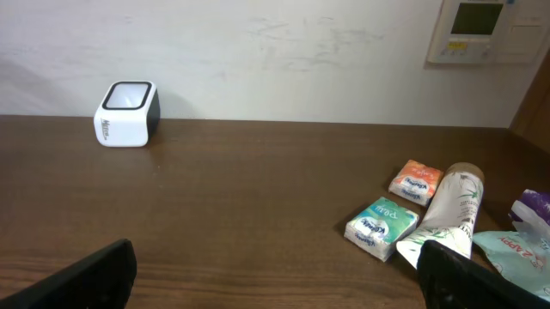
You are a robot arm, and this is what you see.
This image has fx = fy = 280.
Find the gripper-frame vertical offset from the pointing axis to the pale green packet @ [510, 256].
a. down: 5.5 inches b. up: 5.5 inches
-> a. down: 5.5 inches
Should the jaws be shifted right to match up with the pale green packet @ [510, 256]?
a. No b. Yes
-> b. Yes
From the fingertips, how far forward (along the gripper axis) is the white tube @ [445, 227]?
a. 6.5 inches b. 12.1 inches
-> a. 6.5 inches
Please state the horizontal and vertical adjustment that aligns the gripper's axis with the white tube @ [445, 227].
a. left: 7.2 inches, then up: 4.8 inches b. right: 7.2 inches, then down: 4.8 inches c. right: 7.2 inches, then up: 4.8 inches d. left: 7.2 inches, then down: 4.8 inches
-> b. right: 7.2 inches, then down: 4.8 inches
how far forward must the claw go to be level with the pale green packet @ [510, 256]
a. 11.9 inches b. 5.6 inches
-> b. 5.6 inches
